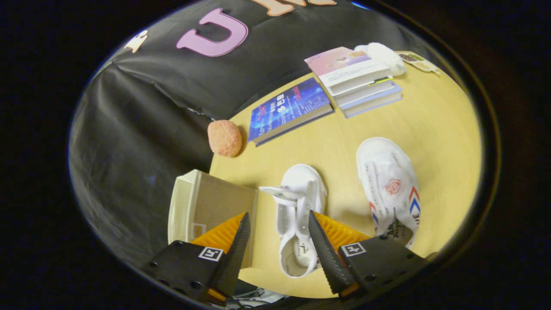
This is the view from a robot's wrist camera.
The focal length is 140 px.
[request] Between the orange sponge ball located at (x=224, y=137) and the blue book located at (x=289, y=110), which is further from where the shot was taken?
[a] the blue book
[b] the orange sponge ball
[reply] [b] the orange sponge ball
[request] So how far is the storage box located at (x=206, y=206) from the surface at (x=276, y=179)?
[a] 33.4cm
[b] 17.3cm
[reply] [b] 17.3cm
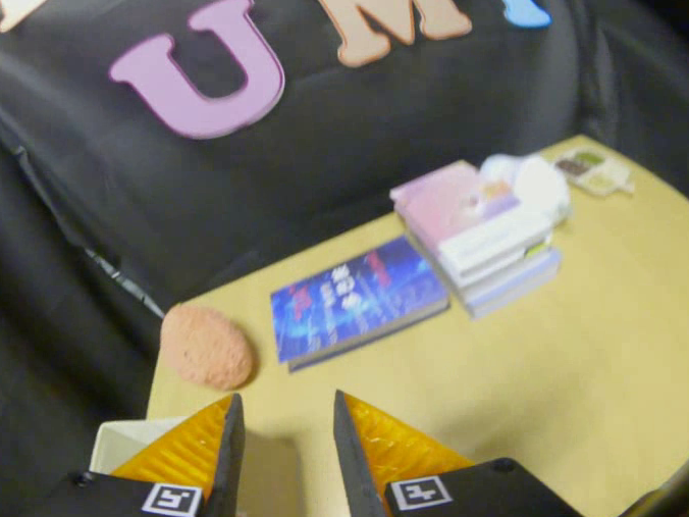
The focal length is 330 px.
[request] Between the surface at (x=538, y=347) and the surface at (x=322, y=246), which is further from where the shot was taken?
[a] the surface at (x=322, y=246)
[b] the surface at (x=538, y=347)
[reply] [a] the surface at (x=322, y=246)
[request] So how far is the surface at (x=417, y=399) from the blue book located at (x=357, y=300)?
[a] 29.7cm
[b] 18.5cm
[reply] [b] 18.5cm
